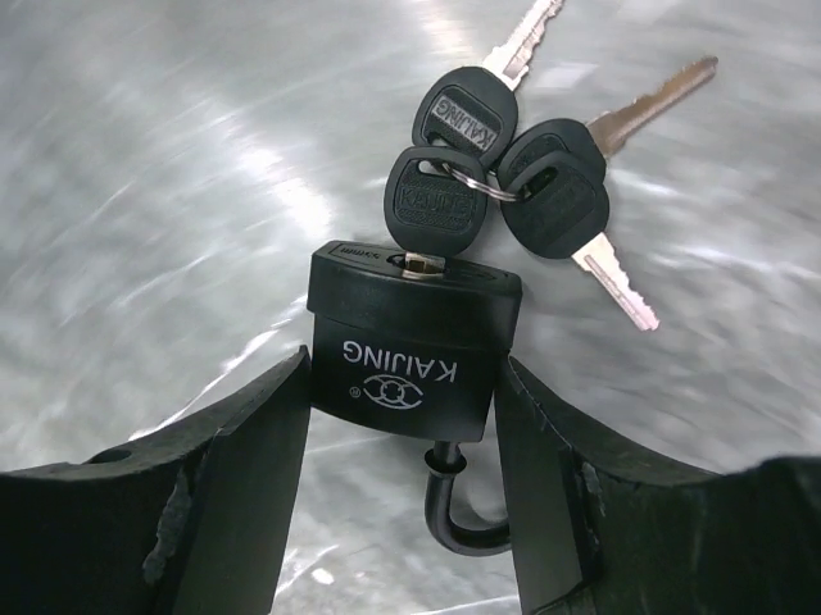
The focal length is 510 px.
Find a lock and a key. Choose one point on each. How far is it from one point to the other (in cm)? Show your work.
Lock: pixel (414, 329), depth ≈ 12.8 cm
Key: pixel (434, 214), depth ≈ 13.5 cm
Gap in the image plane ≈ 3.1 cm
Depth gap = 13.5 − 12.8 = 0.7 cm
Straight-line distance = √(gap in the image plane² + depth gap²) = √(3.1² + 0.7²) = 3.2 cm
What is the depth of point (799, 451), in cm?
15.7
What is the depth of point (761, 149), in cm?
13.5
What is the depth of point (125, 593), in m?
0.061
